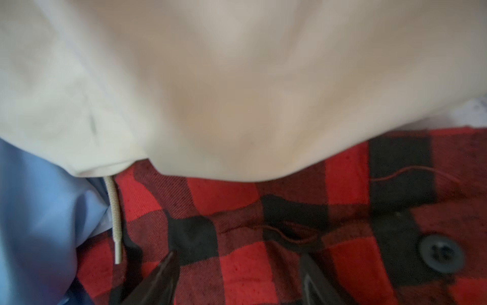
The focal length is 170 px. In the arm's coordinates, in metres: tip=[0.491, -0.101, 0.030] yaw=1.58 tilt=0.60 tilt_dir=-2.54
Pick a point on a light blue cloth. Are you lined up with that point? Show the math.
Light blue cloth: pixel (53, 207)
Spot straight below the gripper: (244, 246)
Gap right in the image ≈ -0.107 m
Gap up in the image ≈ 0.024 m
Image right, in the arm's axes = (cos(yaw), sin(yaw)) = (cos(1.58), sin(1.58)) = (-0.009, 1.000)
Image up, in the arm's axes = (-sin(yaw), cos(yaw)) = (-1.000, -0.009)
Move = gap right * image right + gap up * image up = -0.107 * (-0.009, 1.000) + 0.024 * (-1.000, -0.009) = (-0.023, -0.107) m
Goal = tip + move = (0.491, -0.101) + (-0.023, -0.107) = (0.468, -0.208) m
Distance to move = sqrt((-0.023)^2 + (-0.107)^2) = 0.109 m
Lined up (within 0.02 m)? 0.109 >= 0.02, so no
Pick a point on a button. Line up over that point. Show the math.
Button: pixel (433, 248)
Spot straight below the gripper: (244, 246)
Gap right in the image ≈ 0.083 m
Gap up in the image ≈ 0.016 m
Image right, in the arm's axes = (cos(yaw), sin(yaw)) = (cos(1.58), sin(1.58)) = (-0.009, 1.000)
Image up, in the arm's axes = (-sin(yaw), cos(yaw)) = (-1.000, -0.009)
Move = gap right * image right + gap up * image up = 0.083 * (-0.009, 1.000) + 0.016 * (-1.000, -0.009) = (-0.017, 0.083) m
Goal = tip + move = (0.491, -0.101) + (-0.017, 0.083) = (0.474, -0.018) m
Distance to move = sqrt((-0.017)^2 + 0.083^2) = 0.085 m
Already lined up (within 0.02 m)? 0.085 >= 0.02, so no
